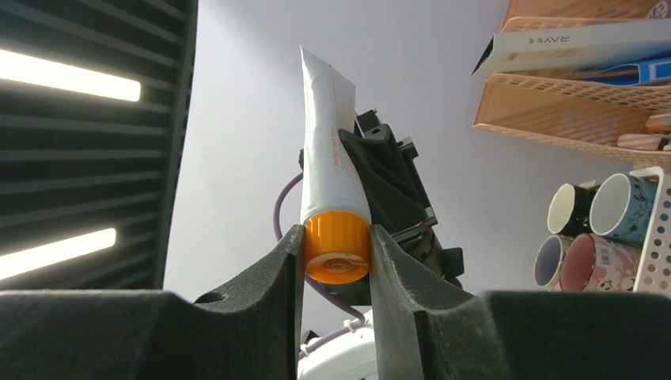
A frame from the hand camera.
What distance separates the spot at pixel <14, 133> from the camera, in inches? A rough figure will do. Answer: ~86 inches.
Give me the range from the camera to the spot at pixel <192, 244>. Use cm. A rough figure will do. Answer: ~88 centimetres.
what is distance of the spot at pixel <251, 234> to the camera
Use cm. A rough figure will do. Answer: ~83 centimetres.
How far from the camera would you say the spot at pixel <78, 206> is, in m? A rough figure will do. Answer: ~2.65 metres.
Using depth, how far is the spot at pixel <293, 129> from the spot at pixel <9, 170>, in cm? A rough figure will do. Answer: ~249 centimetres.
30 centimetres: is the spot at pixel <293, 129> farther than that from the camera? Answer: Yes.
